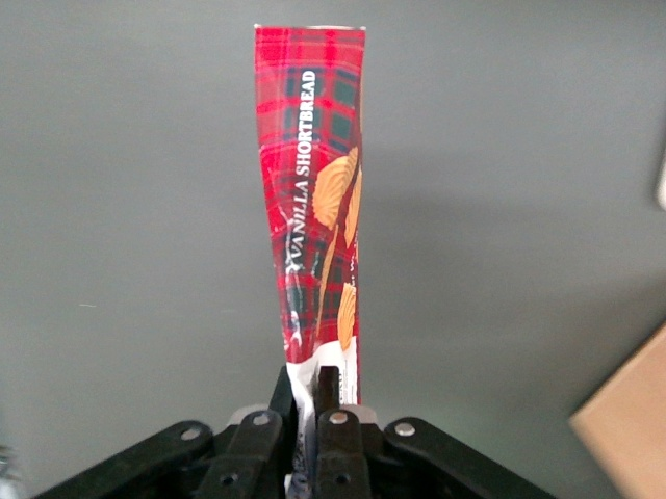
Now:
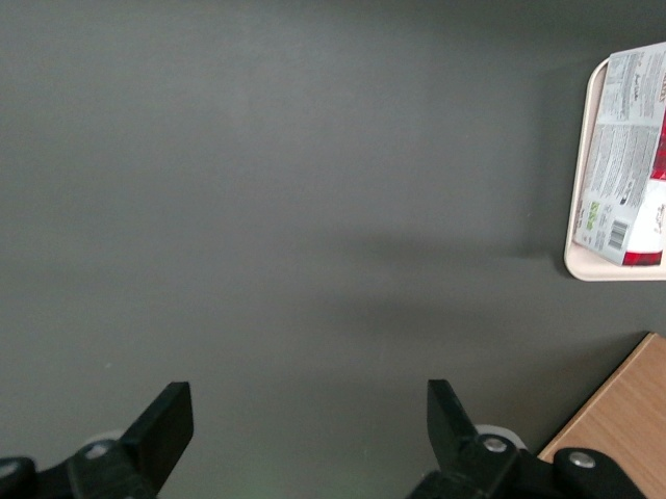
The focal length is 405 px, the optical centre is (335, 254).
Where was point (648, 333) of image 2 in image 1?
out of view
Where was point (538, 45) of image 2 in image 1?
out of view
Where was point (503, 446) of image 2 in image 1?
on the gripper
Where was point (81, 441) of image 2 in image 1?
[237, 377]
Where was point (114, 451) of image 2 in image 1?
on the gripper
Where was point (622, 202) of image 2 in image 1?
out of view
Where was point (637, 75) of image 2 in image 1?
out of view
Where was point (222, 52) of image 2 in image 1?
out of view
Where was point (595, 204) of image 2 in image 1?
out of view
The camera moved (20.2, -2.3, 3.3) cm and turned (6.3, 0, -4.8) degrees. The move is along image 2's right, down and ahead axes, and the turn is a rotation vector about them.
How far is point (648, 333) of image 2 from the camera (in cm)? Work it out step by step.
Match in image 1: out of view, so can't triangulate
Depth ~ 53.8 cm
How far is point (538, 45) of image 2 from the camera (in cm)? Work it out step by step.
Match in image 1: out of view, so can't triangulate
Depth ~ 44.8 cm
